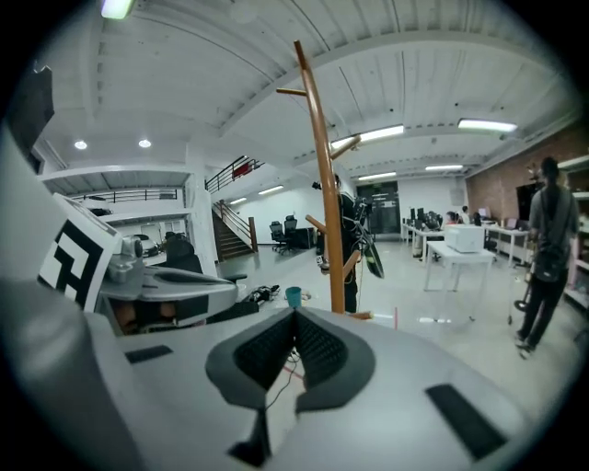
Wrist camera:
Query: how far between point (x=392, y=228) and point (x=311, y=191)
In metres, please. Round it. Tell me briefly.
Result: I'd say 3.5 metres.
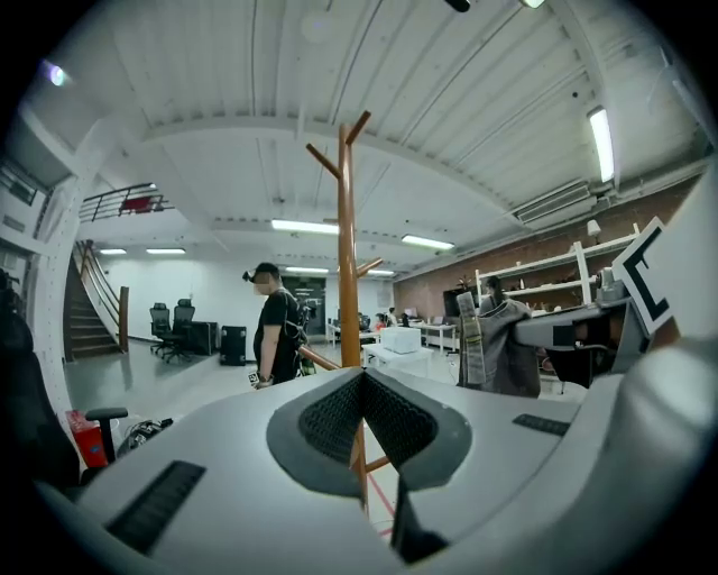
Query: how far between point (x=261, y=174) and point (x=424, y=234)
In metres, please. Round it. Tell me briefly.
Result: I'd say 3.2 metres.
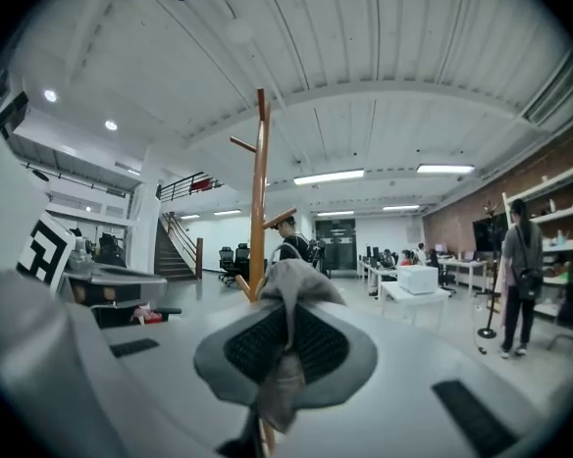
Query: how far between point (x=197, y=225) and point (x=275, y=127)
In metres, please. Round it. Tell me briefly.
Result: I'd say 5.0 metres.
